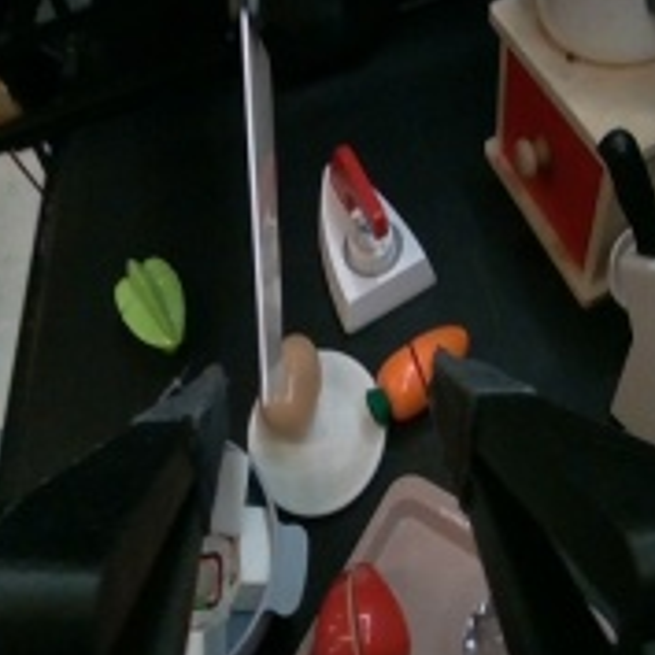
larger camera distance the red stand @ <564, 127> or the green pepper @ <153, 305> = The green pepper
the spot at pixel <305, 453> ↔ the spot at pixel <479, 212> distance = 0.22 meters
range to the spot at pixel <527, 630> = 0.11 meters
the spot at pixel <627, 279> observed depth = 0.33 meters
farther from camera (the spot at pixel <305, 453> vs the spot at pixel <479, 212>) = The spot at pixel <479, 212>
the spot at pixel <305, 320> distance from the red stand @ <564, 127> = 0.22 meters
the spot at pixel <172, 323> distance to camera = 0.46 meters
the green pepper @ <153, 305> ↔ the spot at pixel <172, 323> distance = 0.02 meters
